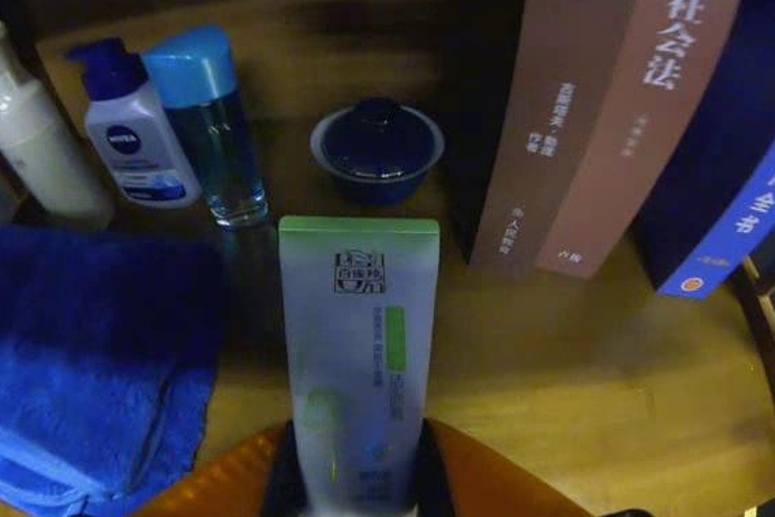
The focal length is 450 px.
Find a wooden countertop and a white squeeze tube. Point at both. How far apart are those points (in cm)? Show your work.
Wooden countertop: pixel (596, 382), depth ≈ 20.5 cm
White squeeze tube: pixel (358, 355), depth ≈ 11.0 cm
Difference across the image ≈ 13.6 cm
Depth difference = 20.5 - 11.0 = 9.5 cm
Total distance = sqrt(difference across the image^2 + depth difference^2) = sqrt(13.6^2 + 9.5^2) = 16.6 cm
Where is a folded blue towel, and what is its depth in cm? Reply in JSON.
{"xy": [59, 362], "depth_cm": 16.0}
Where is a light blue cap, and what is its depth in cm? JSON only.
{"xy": [195, 67], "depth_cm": 18.5}
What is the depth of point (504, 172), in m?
0.18
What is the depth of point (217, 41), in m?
0.19
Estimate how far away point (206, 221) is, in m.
0.29
